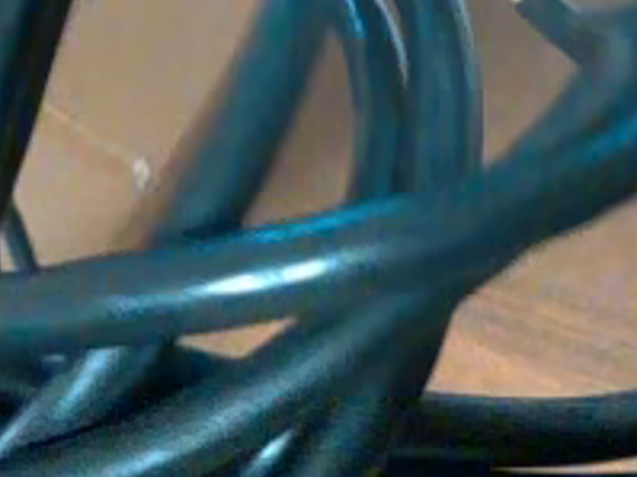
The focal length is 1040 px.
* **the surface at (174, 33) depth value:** 102.8 cm
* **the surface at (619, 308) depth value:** 54.6 cm
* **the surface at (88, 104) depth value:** 100.2 cm
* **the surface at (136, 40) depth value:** 101.0 cm
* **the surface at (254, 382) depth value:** 8.2 cm
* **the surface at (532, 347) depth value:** 57.6 cm
